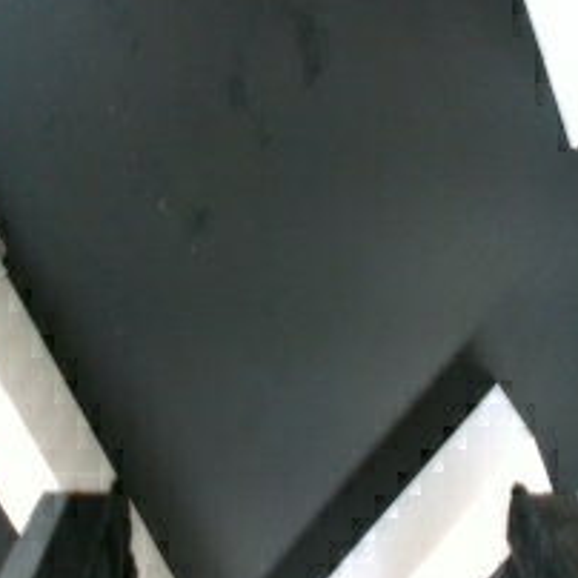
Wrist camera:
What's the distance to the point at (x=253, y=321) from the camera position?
roughly 19.7 centimetres
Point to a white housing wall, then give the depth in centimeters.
(x=436, y=485), 20.2 centimetres
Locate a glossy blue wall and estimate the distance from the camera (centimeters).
glossy blue wall not visible
